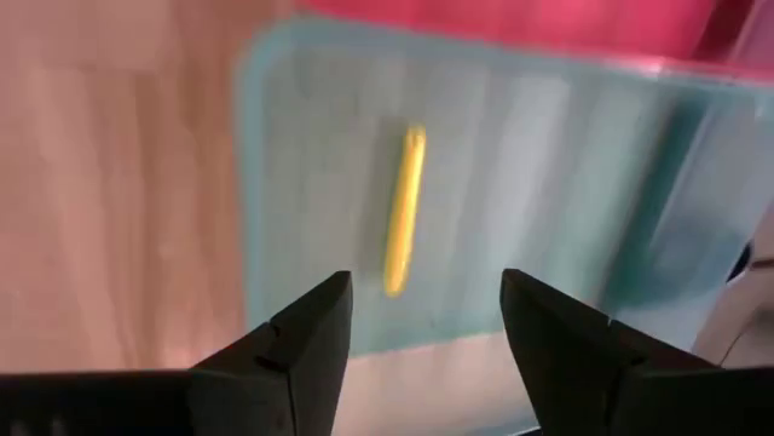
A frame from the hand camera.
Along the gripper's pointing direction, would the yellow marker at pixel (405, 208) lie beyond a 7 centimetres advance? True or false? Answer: True.
